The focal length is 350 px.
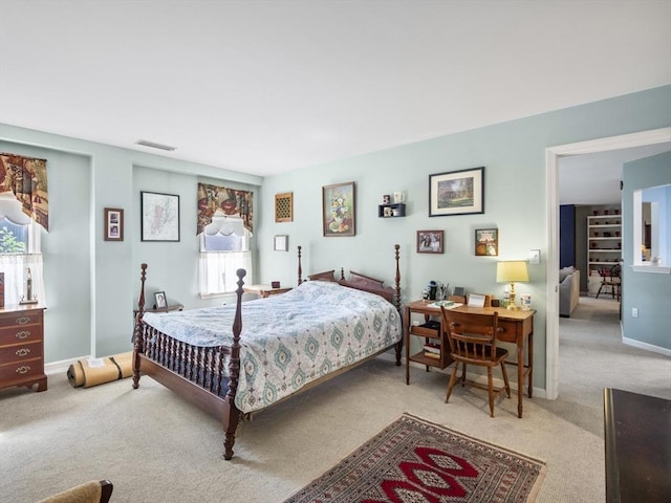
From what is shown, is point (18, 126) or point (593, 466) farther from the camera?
point (18, 126)

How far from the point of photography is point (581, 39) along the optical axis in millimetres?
2125

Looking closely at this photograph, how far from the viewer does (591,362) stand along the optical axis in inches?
166

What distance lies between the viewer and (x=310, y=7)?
184 cm

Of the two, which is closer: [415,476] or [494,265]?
[415,476]

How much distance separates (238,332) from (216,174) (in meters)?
3.62

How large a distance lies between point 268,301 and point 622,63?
3874mm

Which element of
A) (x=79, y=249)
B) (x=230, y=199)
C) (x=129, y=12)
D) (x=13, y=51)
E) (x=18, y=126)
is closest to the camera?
(x=129, y=12)

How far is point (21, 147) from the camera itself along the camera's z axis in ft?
12.6

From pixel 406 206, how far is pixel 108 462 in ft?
11.7

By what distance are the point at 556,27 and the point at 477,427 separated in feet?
8.97

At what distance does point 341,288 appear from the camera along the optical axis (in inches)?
173

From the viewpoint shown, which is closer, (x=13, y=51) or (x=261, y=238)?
(x=13, y=51)

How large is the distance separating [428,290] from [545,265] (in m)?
1.17

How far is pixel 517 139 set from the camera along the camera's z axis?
11.3ft

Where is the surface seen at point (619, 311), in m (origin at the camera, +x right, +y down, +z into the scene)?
(5.68, 1.21, 7.10)

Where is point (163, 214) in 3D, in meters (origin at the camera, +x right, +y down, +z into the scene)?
(-2.41, -0.52, 4.96)

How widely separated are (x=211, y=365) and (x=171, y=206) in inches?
125

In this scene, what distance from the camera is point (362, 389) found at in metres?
3.49

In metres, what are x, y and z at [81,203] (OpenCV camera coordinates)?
(-3.04, -0.57, 4.24)

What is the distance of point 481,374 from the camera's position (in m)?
3.65

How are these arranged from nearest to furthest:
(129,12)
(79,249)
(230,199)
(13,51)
(129,12) → (13,51) → (79,249) → (230,199)

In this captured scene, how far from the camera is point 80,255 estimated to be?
4.23m
